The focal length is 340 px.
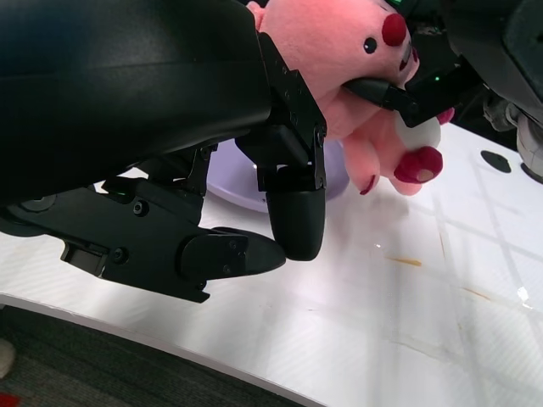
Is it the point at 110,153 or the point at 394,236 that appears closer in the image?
the point at 110,153

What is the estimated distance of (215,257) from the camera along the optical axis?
10.2cm

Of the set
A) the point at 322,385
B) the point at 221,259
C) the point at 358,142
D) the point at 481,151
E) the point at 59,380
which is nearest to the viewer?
the point at 221,259

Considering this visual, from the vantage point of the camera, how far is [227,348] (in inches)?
8.90

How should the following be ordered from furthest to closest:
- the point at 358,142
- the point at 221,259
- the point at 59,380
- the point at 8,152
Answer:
the point at 59,380
the point at 358,142
the point at 221,259
the point at 8,152

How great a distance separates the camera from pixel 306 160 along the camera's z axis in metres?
0.128

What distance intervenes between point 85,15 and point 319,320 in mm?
251

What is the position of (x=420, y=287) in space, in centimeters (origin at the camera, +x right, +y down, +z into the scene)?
(14.0, 8.1, 32.6)

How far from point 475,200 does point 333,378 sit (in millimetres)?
363

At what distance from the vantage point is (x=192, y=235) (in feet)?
0.321

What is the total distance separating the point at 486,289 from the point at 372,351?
0.178 meters

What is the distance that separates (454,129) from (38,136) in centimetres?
70.6

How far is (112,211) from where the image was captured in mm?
79

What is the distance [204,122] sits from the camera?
0.069m

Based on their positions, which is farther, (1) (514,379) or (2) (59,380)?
(2) (59,380)

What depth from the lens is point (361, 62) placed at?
21.5 cm

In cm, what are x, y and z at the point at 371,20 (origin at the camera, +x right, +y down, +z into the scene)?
(5.9, -11.4, 20.7)

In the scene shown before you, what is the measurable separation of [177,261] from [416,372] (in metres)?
0.246

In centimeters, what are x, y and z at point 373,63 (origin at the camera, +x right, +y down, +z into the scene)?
(6.3, -9.1, 21.7)

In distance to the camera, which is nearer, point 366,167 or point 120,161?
point 120,161

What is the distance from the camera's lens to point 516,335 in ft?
1.063

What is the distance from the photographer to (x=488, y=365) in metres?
0.289

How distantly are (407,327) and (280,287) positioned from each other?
0.118 meters
